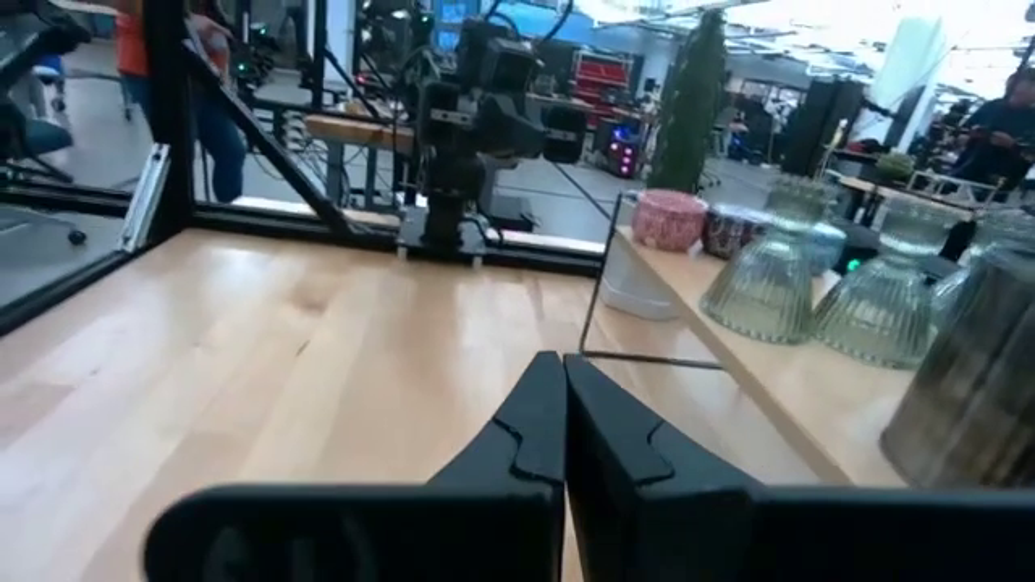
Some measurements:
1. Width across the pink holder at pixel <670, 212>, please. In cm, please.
I'd say 6.0 centimeters.
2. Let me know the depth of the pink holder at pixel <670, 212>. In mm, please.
Roughly 439 millimeters from the viewpoint.
